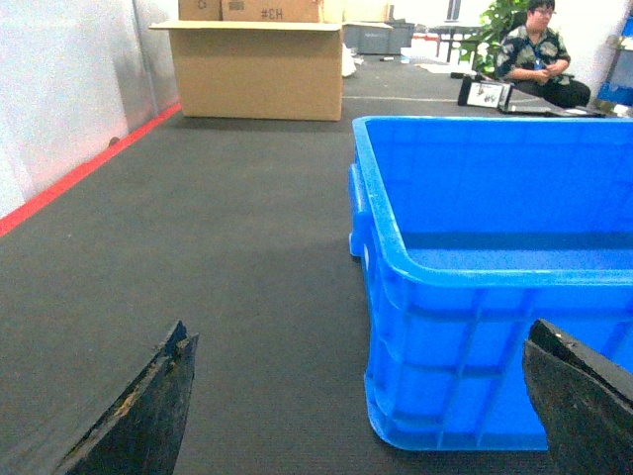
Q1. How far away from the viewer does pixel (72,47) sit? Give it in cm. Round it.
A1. 81

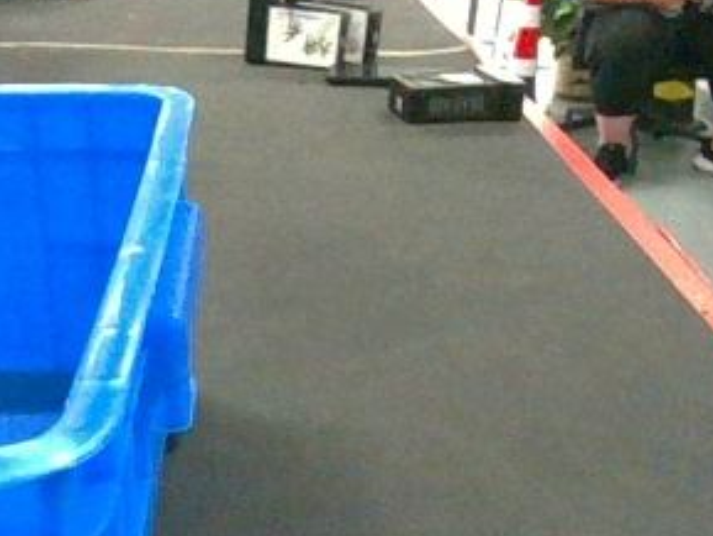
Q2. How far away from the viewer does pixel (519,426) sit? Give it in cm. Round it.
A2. 56

